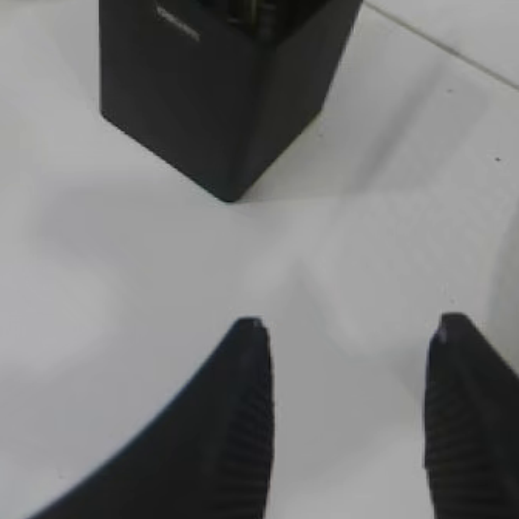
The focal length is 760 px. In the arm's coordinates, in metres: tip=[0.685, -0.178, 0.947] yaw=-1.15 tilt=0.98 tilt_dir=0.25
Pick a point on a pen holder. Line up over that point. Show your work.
Pen holder: pixel (215, 99)
Where the gripper would land: (215, 496)
Error right in the image ≈ -0.016 m
Error up in the image ≈ 0.126 m
Image right, in the arm's axes = (cos(yaw), sin(yaw)) = (cos(-1.15), sin(-1.15)) = (0.408, -0.913)
Image up, in the arm's axes = (-sin(yaw), cos(yaw)) = (0.913, 0.408)
Move = error right × image right + error up × image up = -0.016 × (0.408, -0.913) + 0.126 × (0.913, 0.408) = (0.109, 0.066) m
New position = tip + move = (0.685, -0.178) + (0.109, 0.066) = (0.794, -0.112) m
Distance to move = √(0.109² + 0.066²) = 0.127 m
Lined up already (within 0.02 m)? 0.127 ≥ 0.02, so no
